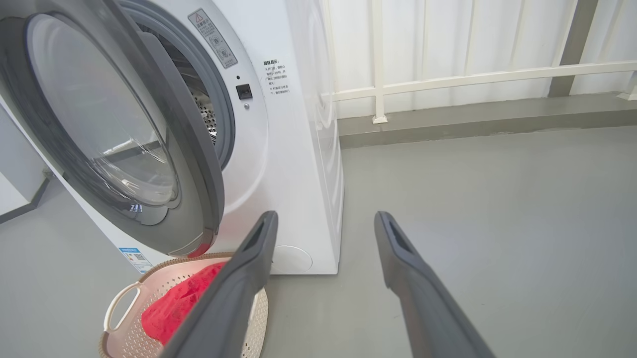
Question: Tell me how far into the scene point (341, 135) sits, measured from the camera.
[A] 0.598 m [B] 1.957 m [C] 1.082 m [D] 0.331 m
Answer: [C] 1.082 m

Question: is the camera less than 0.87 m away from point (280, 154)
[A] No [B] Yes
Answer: [B] Yes

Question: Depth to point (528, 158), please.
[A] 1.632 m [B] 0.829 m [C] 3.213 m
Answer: [B] 0.829 m

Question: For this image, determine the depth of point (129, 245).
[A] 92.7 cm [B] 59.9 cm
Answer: [B] 59.9 cm

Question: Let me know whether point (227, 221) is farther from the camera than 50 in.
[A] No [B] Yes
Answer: [A] No

